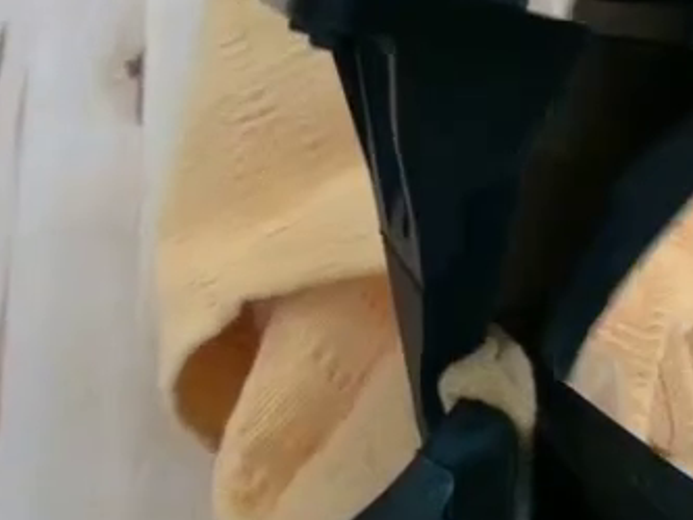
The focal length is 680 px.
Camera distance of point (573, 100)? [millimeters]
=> 98 mm.
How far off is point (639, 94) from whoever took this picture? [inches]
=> Maybe 3.5 in.
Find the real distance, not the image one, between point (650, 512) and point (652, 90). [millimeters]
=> It's about 56 mm.
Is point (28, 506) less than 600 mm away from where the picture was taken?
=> Yep.
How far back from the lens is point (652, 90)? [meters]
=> Roughly 0.087 m.
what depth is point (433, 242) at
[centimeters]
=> It's roughly 9.2 cm from the lens.
